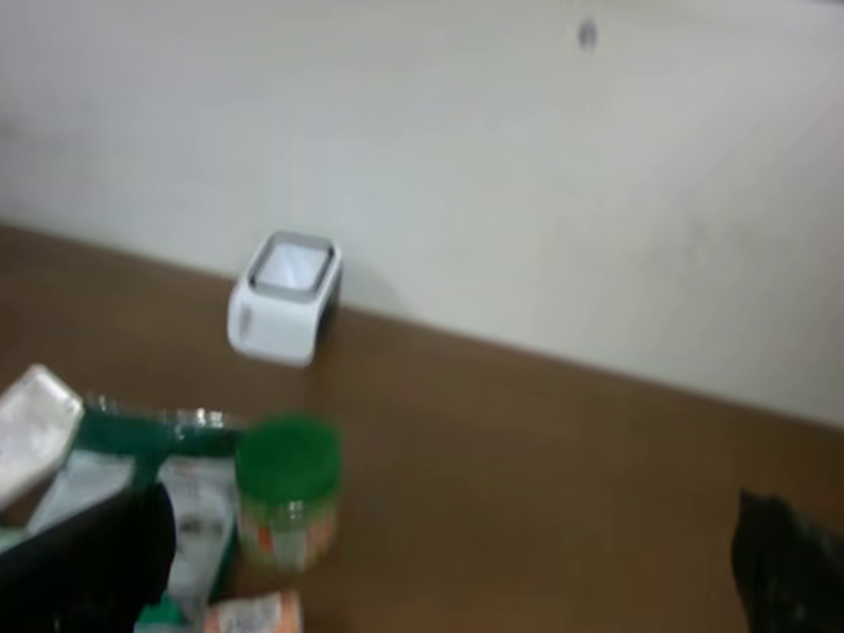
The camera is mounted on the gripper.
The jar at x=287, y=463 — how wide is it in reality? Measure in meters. 0.059 m
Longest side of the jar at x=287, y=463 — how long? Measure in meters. 0.102 m
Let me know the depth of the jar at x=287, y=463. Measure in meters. 0.356 m
